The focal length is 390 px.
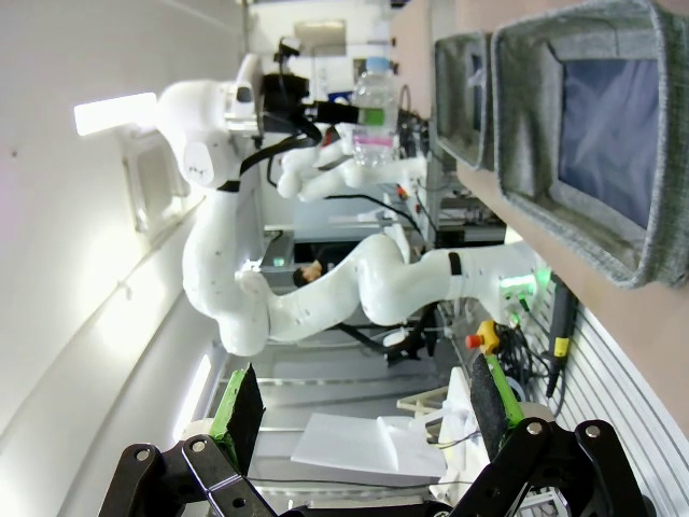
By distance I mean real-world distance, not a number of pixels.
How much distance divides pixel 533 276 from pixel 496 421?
0.779 m

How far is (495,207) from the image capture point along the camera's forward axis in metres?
0.687

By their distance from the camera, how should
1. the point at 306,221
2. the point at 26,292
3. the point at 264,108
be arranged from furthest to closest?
1. the point at 306,221
2. the point at 26,292
3. the point at 264,108

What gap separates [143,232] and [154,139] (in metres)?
0.770

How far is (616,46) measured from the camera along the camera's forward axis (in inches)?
10.65

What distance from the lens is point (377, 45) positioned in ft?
17.561

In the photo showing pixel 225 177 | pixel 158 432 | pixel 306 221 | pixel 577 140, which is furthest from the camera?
pixel 306 221

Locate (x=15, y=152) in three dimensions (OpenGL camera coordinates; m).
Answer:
(-1.520, 0.543, -1.314)

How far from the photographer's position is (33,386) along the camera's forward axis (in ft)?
4.537

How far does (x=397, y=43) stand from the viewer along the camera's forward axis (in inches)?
83.04

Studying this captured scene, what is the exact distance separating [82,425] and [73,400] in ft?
0.510

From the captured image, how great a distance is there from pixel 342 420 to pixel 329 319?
616mm

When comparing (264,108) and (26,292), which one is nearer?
(264,108)

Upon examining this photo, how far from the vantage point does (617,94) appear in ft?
0.968

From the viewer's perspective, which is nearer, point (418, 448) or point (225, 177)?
point (225, 177)

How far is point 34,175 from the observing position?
146.7cm

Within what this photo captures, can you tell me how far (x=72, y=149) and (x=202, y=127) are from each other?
6.004 feet

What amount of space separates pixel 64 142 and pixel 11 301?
2.983 ft

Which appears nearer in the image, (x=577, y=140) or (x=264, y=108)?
(x=577, y=140)

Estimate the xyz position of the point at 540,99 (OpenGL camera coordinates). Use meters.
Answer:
(0.253, 0.216, -0.426)

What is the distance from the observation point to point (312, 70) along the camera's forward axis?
5442 millimetres

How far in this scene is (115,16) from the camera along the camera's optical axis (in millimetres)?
2010

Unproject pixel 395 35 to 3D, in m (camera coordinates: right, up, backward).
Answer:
(0.331, 1.450, -2.132)
